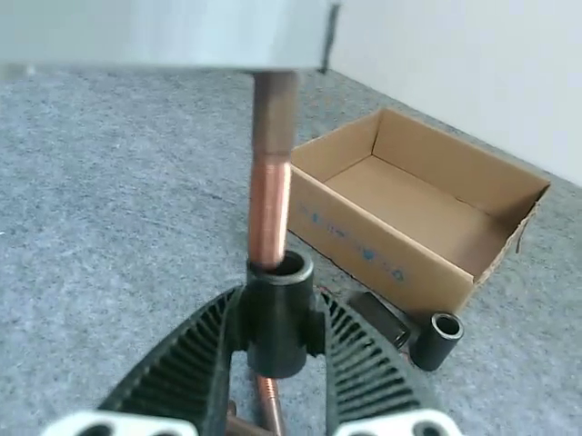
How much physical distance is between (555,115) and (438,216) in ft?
0.585

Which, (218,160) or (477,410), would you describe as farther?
(218,160)

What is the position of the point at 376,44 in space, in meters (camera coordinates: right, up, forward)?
(0.092, 0.214, 0.505)

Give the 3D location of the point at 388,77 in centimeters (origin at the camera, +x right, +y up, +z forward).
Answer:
(10.8, 17.5, 51.1)

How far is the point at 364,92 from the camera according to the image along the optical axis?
52.3cm

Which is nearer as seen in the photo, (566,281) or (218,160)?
(566,281)

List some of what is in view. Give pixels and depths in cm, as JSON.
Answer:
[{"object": "box", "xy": [364, 250], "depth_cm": 25.6}, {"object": "bolt shaft", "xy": [271, 209], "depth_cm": 10.6}, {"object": "black sleeve", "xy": [276, 317], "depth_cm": 11.1}]

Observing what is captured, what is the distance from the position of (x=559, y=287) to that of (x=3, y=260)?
0.372 meters

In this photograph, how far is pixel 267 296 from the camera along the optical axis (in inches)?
4.26

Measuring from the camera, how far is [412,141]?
0.366 metres

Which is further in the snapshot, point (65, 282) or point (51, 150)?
point (51, 150)

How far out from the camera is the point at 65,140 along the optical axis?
0.359 metres

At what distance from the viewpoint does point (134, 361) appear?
0.700 ft

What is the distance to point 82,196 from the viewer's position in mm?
306

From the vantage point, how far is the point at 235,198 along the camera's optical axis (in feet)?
1.072

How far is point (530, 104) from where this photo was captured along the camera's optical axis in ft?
1.356

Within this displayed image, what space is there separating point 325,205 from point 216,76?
1.040ft
